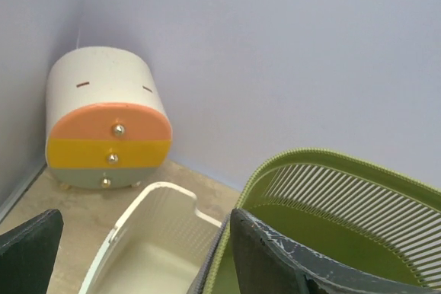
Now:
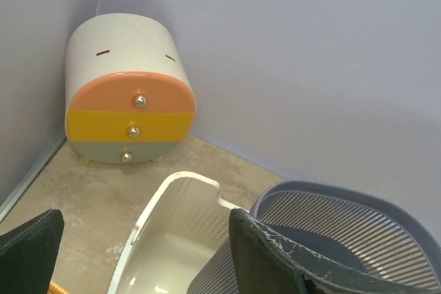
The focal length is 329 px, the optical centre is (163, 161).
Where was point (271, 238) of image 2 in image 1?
on the gripper
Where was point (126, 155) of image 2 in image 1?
[105, 181]
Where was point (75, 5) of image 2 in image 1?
[56, 39]
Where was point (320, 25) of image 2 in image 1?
[284, 60]
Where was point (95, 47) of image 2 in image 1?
[75, 79]
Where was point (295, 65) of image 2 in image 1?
[264, 95]
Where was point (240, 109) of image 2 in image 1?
[214, 135]
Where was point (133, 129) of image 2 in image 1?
[112, 157]
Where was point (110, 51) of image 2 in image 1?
[89, 83]
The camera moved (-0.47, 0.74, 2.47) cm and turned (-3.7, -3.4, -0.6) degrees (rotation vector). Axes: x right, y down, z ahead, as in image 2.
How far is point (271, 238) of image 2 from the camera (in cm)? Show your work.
In image 1: it moves with the camera, so can't triangulate
Depth by eye ~ 10.5 cm
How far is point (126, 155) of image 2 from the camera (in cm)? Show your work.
In image 1: (105, 181)
Lens distortion: small
Without the rotation = (105, 181) rotated by (3.7, 3.4, 0.6) degrees = (125, 159)
Disparity in y = 159 - 155 = 4 px, too small to triangulate
Depth by eye ~ 64.7 cm
